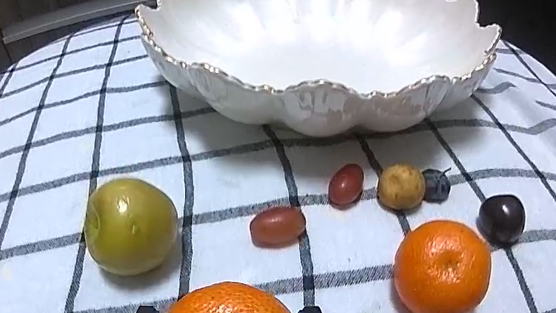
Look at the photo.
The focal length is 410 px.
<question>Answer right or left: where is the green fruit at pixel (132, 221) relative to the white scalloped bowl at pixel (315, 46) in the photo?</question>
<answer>left</answer>
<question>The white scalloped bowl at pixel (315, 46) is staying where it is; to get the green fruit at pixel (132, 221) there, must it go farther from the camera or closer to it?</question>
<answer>farther</answer>
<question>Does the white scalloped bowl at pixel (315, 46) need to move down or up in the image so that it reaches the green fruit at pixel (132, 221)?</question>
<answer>down</answer>
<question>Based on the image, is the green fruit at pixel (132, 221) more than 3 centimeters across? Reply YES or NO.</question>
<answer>YES</answer>
